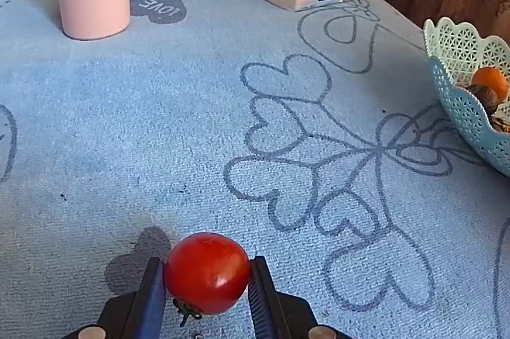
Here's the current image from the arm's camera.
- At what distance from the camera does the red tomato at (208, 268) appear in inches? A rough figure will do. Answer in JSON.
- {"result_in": 4}
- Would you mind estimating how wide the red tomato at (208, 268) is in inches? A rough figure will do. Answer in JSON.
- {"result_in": 1}
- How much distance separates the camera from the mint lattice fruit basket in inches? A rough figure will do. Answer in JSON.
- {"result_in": 11}
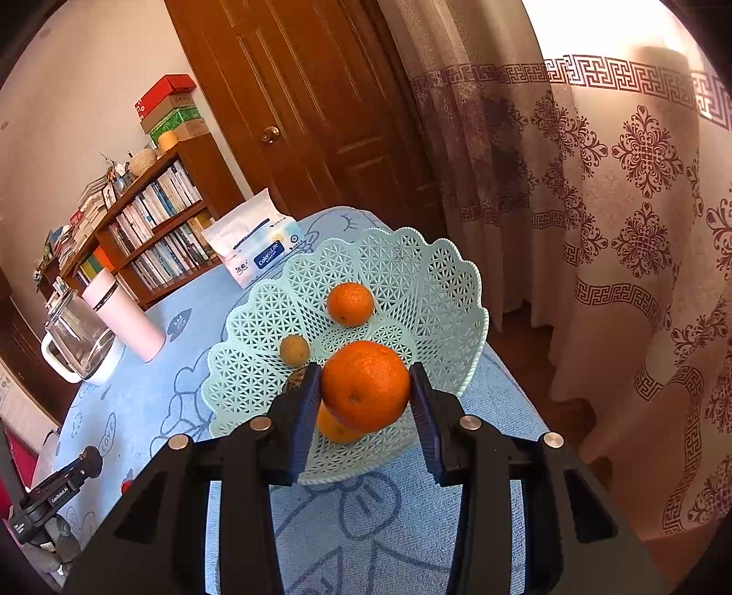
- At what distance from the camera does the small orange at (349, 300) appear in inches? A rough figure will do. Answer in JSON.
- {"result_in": 9}
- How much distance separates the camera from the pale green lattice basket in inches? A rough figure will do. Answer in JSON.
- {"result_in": 8}
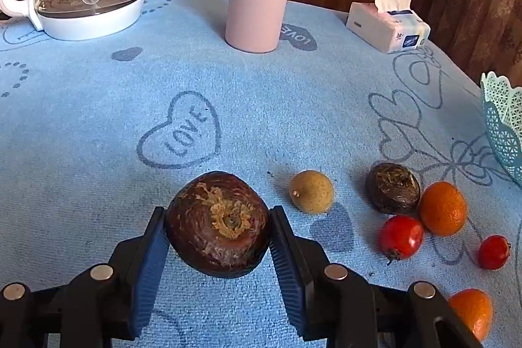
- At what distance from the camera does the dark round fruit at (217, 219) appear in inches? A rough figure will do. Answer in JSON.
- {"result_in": 4}
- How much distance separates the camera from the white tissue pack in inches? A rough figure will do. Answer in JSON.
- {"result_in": 14}
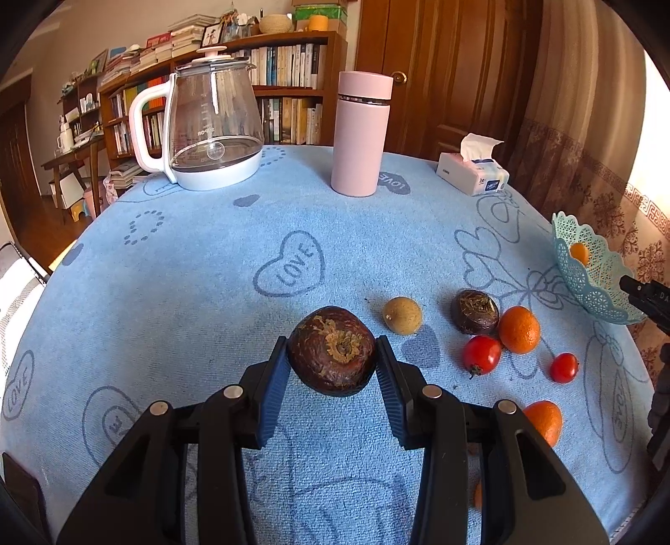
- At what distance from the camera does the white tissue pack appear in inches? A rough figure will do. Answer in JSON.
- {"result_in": 14}
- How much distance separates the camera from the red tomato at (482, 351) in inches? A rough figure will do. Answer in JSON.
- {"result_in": 6}
